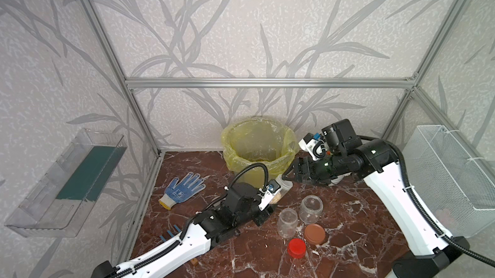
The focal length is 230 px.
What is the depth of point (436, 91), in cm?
88.1
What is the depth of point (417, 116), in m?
0.985
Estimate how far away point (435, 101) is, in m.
0.887
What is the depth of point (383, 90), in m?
1.013
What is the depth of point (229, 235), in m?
0.570
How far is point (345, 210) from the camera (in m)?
1.009
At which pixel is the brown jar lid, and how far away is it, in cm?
(314, 234), 92.1 cm
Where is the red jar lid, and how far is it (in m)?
(296, 247), 0.886 m
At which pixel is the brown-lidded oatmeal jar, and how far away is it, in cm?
(310, 210), 88.8 cm
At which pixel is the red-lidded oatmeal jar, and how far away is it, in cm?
(287, 221), 84.3 cm
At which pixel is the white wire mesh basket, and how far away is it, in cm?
(463, 192), 62.4 cm
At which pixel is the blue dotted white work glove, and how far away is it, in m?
(176, 192), 1.059 m
